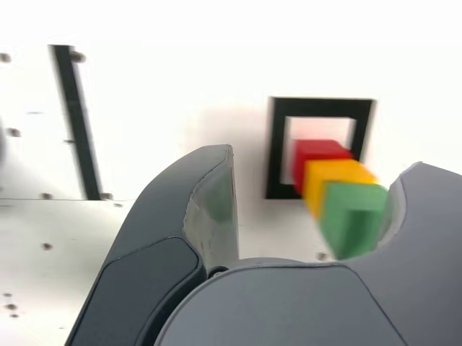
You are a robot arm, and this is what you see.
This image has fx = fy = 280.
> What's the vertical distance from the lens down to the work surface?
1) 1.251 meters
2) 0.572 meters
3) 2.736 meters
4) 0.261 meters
4
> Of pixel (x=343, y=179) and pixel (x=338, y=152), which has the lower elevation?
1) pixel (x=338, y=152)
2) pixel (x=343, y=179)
1
